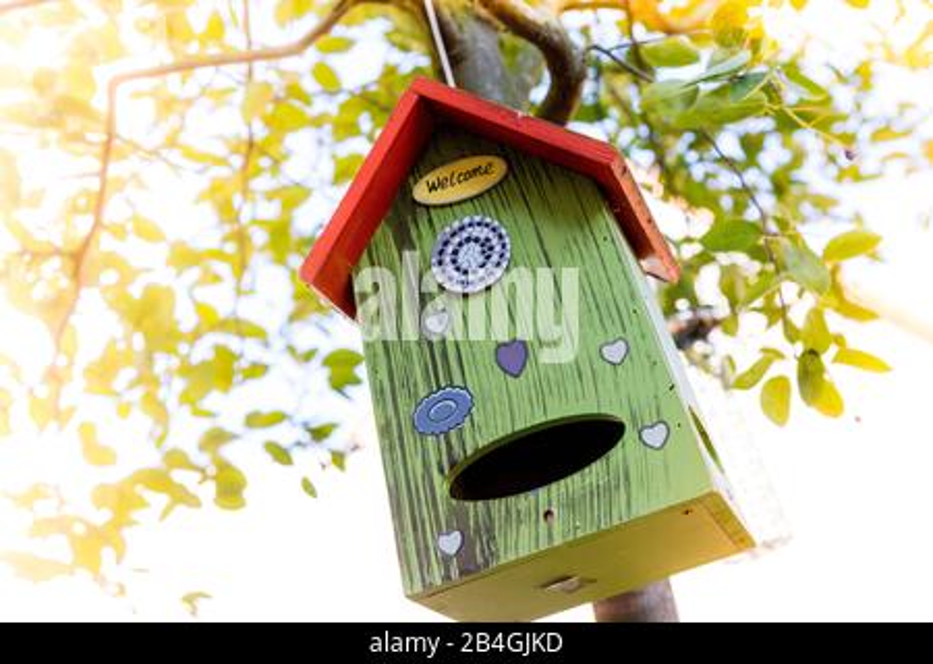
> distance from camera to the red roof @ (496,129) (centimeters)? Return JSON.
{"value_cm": 64.8}
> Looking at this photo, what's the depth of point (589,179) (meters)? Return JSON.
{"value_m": 0.641}
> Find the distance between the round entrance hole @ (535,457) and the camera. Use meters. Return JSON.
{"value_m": 0.688}
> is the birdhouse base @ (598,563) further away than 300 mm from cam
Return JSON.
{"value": true}
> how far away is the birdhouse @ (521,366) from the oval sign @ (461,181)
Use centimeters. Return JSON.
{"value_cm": 9.9}
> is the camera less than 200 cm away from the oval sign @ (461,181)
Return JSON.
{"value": true}
